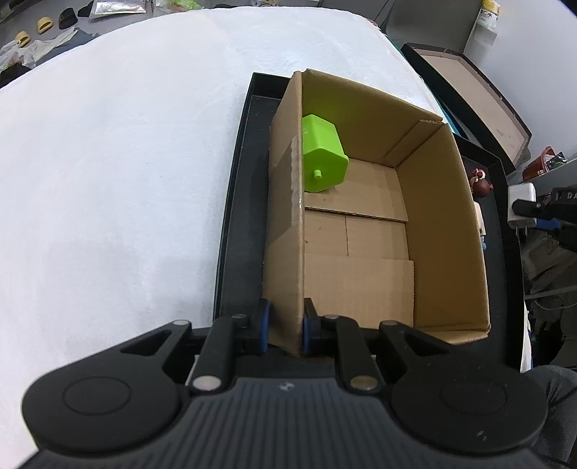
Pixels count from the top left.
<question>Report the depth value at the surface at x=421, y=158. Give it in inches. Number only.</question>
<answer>9.5</answer>
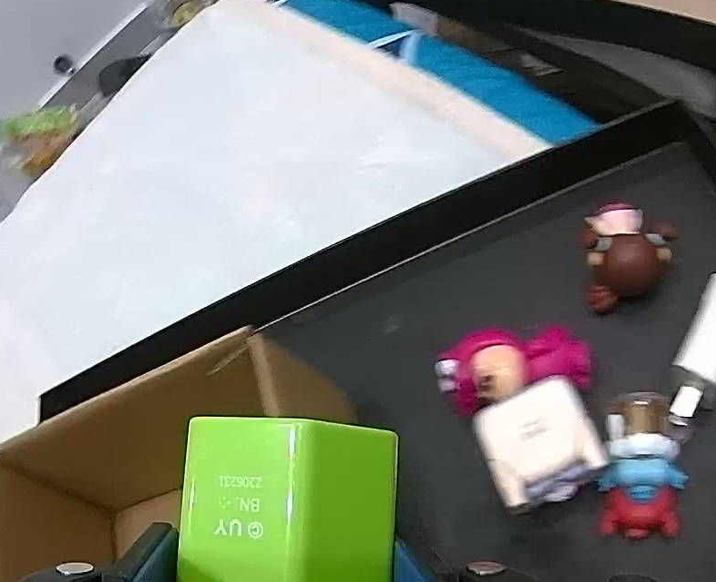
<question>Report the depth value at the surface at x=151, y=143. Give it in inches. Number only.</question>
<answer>20.2</answer>
